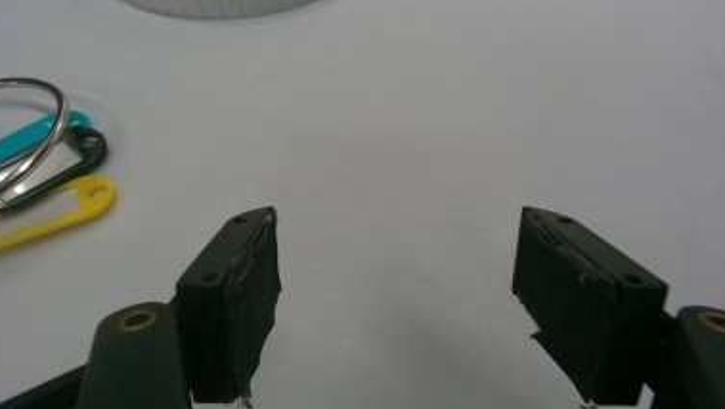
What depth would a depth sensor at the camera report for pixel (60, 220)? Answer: 14.4 cm
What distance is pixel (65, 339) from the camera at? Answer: 12.7 cm
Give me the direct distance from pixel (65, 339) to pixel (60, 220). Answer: 4.2 cm
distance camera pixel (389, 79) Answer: 19.8 cm
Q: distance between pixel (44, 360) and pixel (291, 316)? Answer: 7.5 cm
